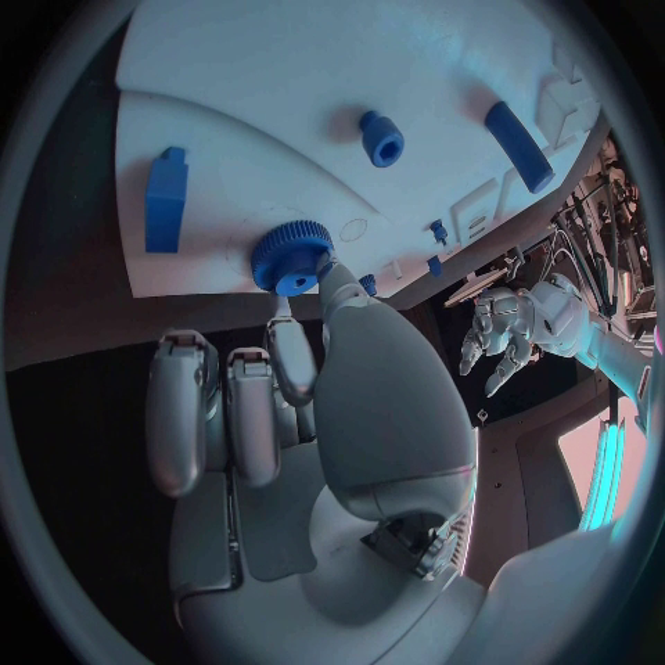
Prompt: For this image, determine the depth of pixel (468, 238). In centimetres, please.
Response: 20.6 centimetres.

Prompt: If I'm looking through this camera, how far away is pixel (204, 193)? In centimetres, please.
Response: 6.3 centimetres.

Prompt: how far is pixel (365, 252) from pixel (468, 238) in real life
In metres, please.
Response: 0.172 metres.

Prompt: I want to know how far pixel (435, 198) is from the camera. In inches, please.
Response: 4.8 inches.

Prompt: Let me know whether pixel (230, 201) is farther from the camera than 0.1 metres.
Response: No.

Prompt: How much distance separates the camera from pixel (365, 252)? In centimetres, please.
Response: 17.1 centimetres.

